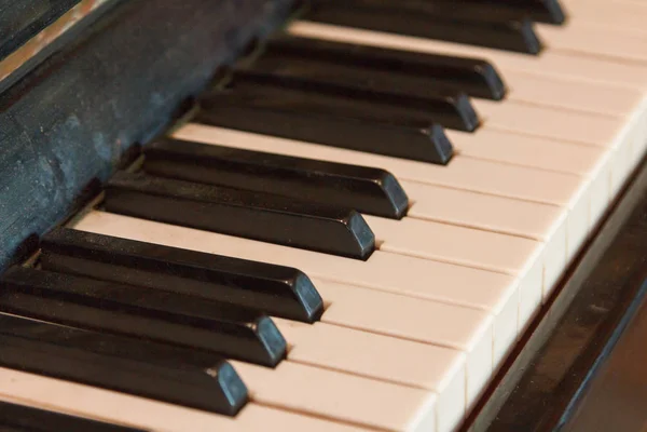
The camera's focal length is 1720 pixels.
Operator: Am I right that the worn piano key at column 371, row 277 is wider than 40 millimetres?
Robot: No
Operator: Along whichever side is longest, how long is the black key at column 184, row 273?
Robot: About 90 millimetres
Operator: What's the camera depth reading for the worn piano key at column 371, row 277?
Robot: About 545 millimetres
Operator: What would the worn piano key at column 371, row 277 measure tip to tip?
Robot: About 139 millimetres
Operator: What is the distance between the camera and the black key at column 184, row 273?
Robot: About 544 millimetres
